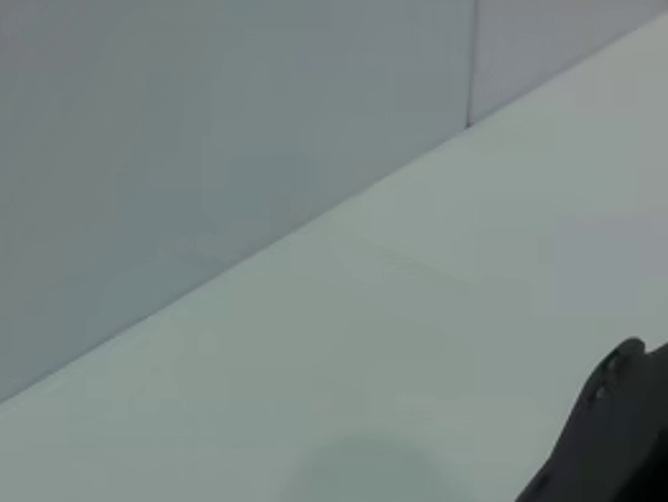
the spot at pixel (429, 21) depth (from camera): 60 cm
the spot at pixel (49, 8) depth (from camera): 44 cm
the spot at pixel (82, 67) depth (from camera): 46 cm
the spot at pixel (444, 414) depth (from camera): 48 cm
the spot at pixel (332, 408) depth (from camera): 48 cm
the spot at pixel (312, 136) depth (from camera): 57 cm
